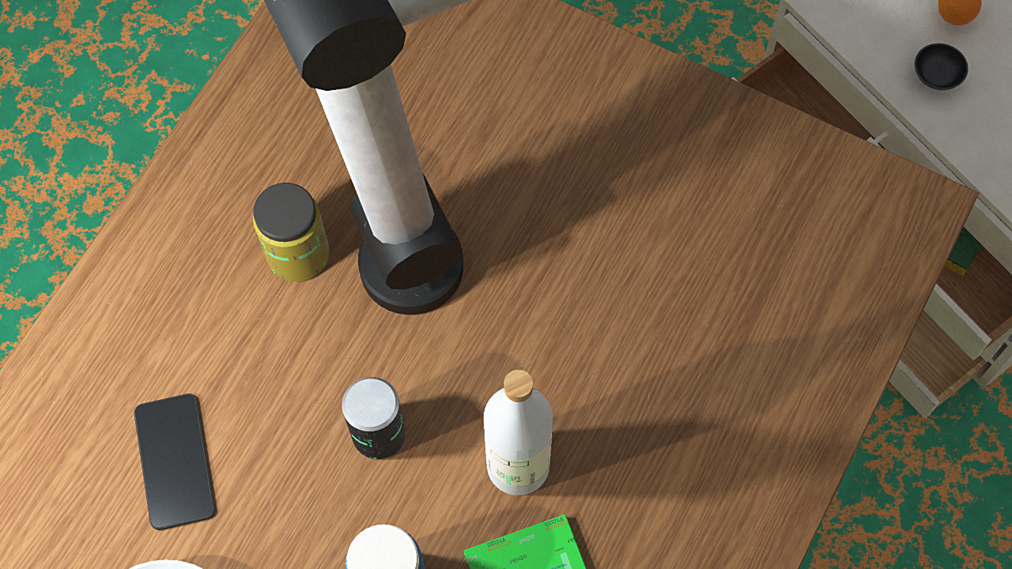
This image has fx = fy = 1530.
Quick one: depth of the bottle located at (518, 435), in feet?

5.4 feet

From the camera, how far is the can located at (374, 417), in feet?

5.7 feet

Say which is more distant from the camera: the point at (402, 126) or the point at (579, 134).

The point at (579, 134)

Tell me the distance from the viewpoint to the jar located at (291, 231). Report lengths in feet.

6.0 feet

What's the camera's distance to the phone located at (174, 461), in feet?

6.1 feet

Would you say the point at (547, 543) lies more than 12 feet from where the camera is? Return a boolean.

False

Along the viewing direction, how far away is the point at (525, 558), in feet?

5.9 feet

